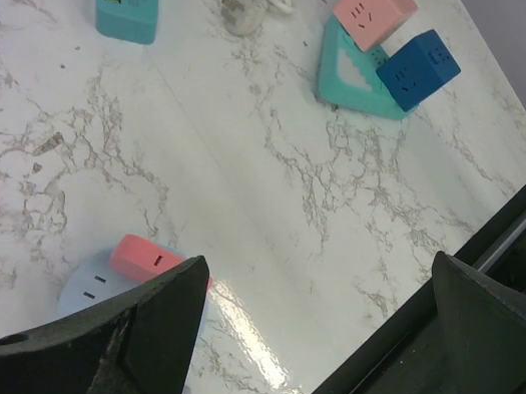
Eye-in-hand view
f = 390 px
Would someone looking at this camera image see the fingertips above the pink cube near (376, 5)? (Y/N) N
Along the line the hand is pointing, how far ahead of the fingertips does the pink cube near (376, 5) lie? Approximately 351 mm
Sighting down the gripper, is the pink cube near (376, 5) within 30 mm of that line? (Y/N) N
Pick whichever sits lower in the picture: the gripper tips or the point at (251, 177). The gripper tips
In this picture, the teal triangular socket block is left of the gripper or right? Right
